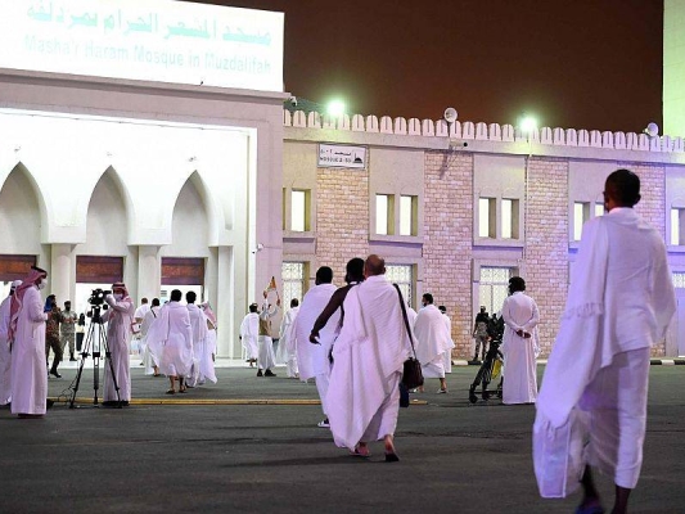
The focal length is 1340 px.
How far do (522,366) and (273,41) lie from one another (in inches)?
676

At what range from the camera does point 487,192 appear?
36909 mm

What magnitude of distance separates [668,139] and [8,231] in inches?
760

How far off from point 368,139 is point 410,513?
91.5ft

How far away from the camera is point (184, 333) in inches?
825

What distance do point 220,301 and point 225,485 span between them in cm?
2555

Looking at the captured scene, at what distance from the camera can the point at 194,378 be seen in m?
21.8

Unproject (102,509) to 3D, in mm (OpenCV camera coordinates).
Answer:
(-1369, 1439, 7634)

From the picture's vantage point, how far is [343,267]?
34.6 metres

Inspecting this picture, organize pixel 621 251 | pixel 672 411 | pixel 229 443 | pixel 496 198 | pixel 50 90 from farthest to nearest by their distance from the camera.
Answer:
pixel 496 198 > pixel 50 90 > pixel 672 411 > pixel 229 443 > pixel 621 251

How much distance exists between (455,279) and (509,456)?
2565 cm

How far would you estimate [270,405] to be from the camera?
57.7 feet

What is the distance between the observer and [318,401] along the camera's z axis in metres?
18.3

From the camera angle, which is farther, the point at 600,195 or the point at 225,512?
the point at 600,195

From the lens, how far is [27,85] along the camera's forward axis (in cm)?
3046

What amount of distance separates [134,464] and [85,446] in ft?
5.28

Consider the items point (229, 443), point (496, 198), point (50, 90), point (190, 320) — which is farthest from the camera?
point (496, 198)

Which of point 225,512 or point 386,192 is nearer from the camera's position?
point 225,512

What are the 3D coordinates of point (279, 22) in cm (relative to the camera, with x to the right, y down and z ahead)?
(-158, -589, 3371)

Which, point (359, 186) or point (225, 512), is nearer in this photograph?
point (225, 512)

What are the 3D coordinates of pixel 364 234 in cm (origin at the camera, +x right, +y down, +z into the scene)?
(57, -59, 3526)

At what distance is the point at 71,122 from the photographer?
108ft

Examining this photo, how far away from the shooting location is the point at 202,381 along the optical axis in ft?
74.7
